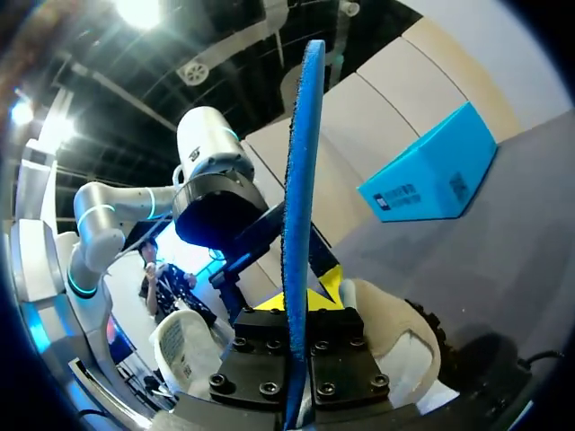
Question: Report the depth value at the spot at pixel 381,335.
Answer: Its depth is about 7.0 cm.

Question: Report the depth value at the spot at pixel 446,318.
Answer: Its depth is about 12.4 cm.

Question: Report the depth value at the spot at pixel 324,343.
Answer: Its depth is about 6.7 cm.

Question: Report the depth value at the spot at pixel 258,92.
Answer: Its depth is about 416.3 cm.

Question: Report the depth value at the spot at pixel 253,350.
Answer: Its depth is about 6.2 cm.

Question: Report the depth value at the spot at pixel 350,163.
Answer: Its depth is about 181.3 cm.

